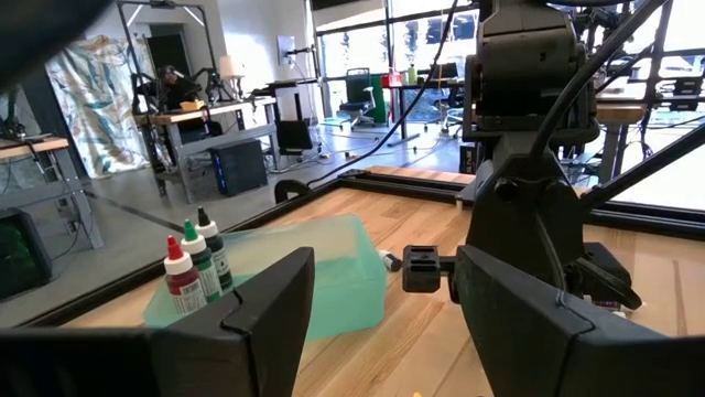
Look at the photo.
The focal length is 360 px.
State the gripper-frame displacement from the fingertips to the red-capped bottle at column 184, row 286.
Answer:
left by 198 millimetres, down by 165 millimetres, forward by 238 millimetres
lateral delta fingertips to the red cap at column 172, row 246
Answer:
left by 210 millimetres
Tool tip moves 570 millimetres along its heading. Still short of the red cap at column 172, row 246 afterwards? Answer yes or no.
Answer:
no
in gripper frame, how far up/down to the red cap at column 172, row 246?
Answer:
down by 122 millimetres
